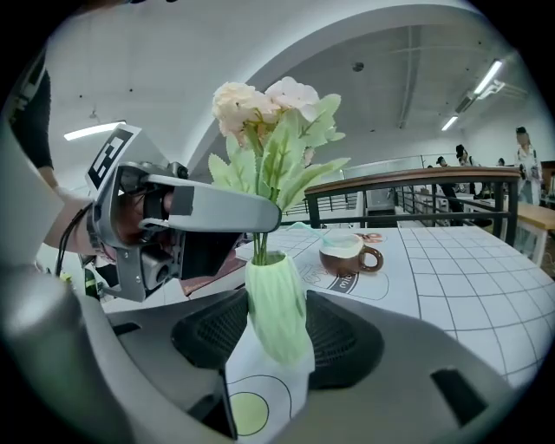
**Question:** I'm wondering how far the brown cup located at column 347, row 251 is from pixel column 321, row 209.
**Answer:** Around 5.584 m

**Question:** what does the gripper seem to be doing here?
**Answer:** it seems to be putting flowers into a vase.

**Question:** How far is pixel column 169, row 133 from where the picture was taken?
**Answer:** Around 2.213 m

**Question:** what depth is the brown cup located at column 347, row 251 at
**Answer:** Around 0.223 m

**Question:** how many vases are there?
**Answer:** just one

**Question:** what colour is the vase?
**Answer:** light green

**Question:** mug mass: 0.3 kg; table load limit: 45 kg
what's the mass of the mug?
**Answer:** 0.3 kg

